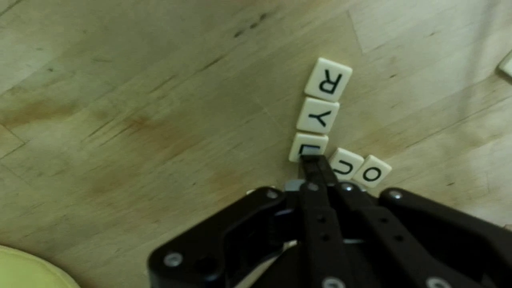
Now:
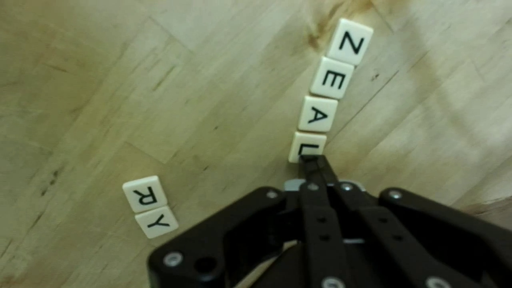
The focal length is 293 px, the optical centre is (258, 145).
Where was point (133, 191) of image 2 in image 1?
[324, 69]
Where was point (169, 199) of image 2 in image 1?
[340, 95]
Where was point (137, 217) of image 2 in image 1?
[306, 100]
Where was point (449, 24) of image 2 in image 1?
out of view
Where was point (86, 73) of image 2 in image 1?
out of view
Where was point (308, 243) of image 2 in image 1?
on the gripper
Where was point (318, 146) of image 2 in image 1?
moved
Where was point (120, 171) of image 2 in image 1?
[320, 42]
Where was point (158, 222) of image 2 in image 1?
[321, 115]
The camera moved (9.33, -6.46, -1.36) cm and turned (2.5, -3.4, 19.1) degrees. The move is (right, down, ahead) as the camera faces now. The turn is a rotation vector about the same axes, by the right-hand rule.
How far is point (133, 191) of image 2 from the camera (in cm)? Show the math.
In image 1: (324, 69)
Lens distortion: small
Corrected for the turn = (324, 69) rotated by (-2.5, 3.4, -19.1) degrees = (315, 61)
Shift in x = 315 - 133 = 182 px
Pixels from centre = 315 - 258 = 57 px
Depth = (focal length × move right - pixels from centre × move ahead) / shift = (293 × 9.33 - 57 × (-1.36)) / 182 = (2733.69 - (-77.52)) / 182 = 2811.21 / 182 = 15.4 cm
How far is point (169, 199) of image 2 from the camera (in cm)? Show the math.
In image 1: (340, 95)
Lens distortion: small
Corrected for the turn = (340, 95) rotated by (-2.5, 3.4, -19.1) degrees = (339, 80)
Shift in x = 339 - 169 = 170 px
Pixels from centre = 339 - 258 = 81 px
Depth = (focal length × move right - pixels from centre × move ahead) / shift = (293 × 9.33 - 81 × (-1.36)) / 170 = (2733.69 - (-110.16)) / 170 = 2843.85 / 170 = 16.7 cm
